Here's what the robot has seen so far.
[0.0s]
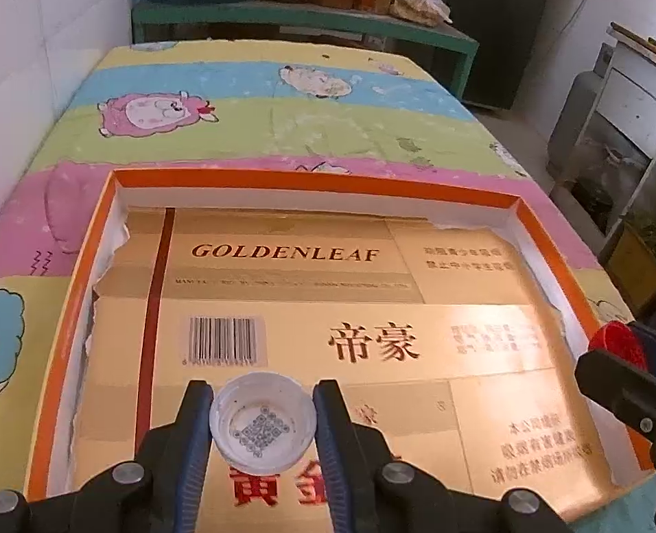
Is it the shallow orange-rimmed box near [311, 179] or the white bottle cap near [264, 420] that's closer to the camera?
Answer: the white bottle cap
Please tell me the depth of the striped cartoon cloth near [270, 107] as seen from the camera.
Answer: about 409 millimetres
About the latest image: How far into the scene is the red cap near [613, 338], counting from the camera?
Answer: about 139 millimetres
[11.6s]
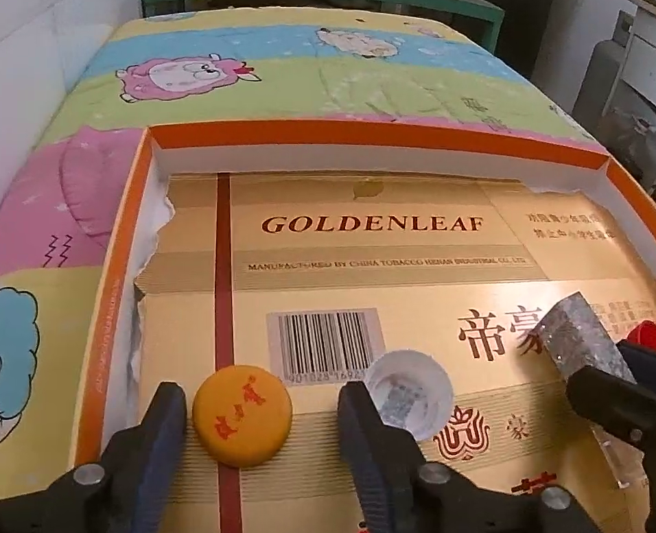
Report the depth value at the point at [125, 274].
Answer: about 138 millimetres
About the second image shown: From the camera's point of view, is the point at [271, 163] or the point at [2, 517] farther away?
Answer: the point at [271, 163]
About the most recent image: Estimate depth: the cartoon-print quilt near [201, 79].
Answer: about 313 millimetres
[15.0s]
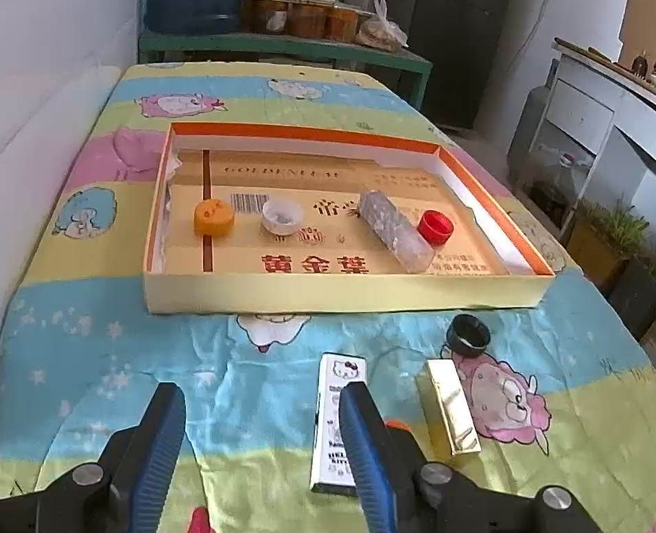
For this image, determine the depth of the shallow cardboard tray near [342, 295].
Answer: about 258 millimetres
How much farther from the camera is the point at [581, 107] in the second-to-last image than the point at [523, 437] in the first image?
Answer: 1268 millimetres
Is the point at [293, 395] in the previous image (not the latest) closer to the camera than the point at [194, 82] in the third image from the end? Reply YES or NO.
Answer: YES
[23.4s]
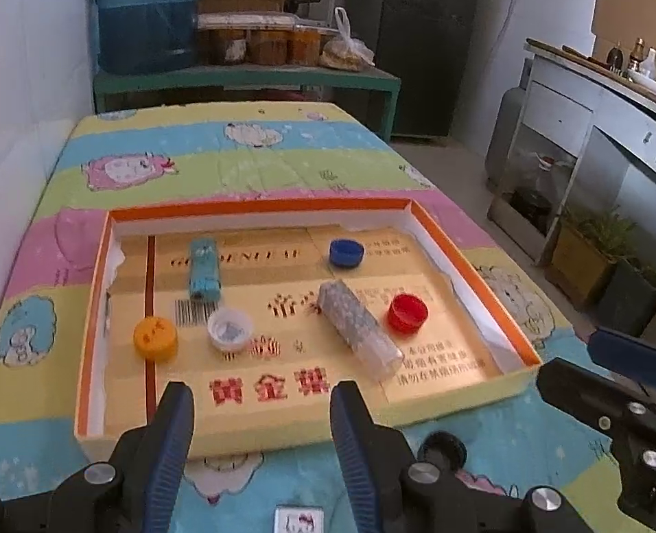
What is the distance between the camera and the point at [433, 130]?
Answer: about 2324 millimetres
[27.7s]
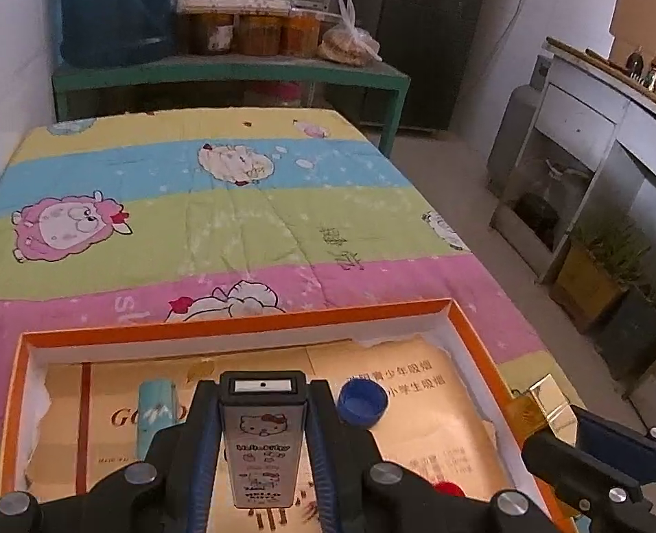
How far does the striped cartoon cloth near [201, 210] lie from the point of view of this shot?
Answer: about 388 millimetres
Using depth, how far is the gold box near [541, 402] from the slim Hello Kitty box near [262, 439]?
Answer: about 110 millimetres
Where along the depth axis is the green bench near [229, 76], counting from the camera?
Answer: about 809 millimetres
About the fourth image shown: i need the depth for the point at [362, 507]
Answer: about 80 millimetres
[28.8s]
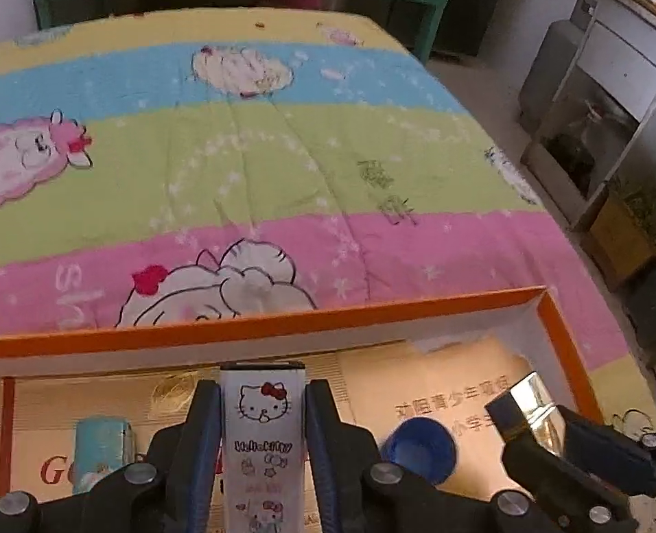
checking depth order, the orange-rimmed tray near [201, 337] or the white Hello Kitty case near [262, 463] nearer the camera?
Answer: the white Hello Kitty case
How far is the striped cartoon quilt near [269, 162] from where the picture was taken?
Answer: about 263 millimetres
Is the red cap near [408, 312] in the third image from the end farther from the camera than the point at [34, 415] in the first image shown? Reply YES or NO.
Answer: YES
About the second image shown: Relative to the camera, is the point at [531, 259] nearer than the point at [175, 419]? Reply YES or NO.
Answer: NO
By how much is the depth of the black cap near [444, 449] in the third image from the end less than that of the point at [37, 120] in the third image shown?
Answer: 36 millimetres
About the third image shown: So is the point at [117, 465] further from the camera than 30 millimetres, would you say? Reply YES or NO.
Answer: YES
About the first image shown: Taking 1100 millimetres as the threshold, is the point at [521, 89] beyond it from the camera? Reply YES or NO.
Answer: YES
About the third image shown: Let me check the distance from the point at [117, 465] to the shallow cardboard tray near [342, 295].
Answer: about 193 millimetres
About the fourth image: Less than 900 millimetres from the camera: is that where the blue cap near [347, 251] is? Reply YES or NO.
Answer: YES
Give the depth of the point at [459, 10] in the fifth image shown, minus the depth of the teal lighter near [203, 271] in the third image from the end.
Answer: 1447 millimetres
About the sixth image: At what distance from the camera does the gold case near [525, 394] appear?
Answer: about 141 millimetres
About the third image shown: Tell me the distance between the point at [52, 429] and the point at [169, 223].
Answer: about 177 millimetres
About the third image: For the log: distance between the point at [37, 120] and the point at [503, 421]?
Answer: about 403 millimetres
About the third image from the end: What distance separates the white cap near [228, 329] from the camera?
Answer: about 281 millimetres
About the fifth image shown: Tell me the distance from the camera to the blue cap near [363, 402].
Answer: about 248 millimetres
